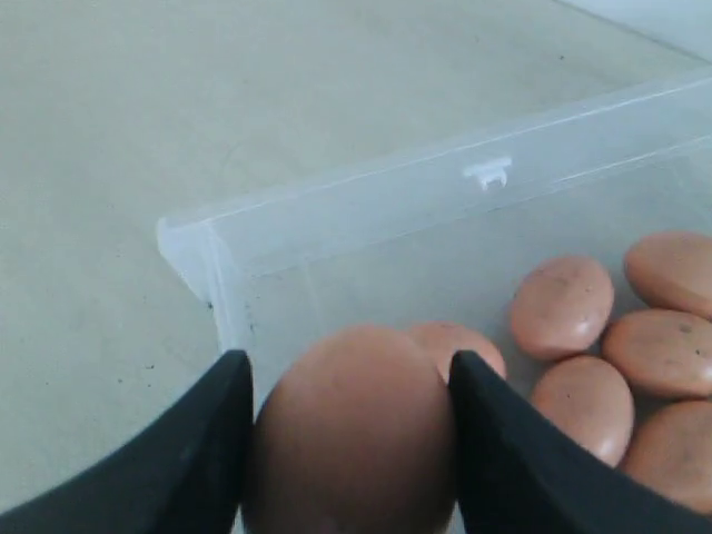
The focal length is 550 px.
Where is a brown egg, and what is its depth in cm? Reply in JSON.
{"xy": [354, 444], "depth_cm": 9.2}
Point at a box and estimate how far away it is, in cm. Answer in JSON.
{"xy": [431, 233], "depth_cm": 32.9}
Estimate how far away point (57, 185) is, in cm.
36.1
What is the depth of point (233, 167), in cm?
36.0
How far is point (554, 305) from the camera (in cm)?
25.8
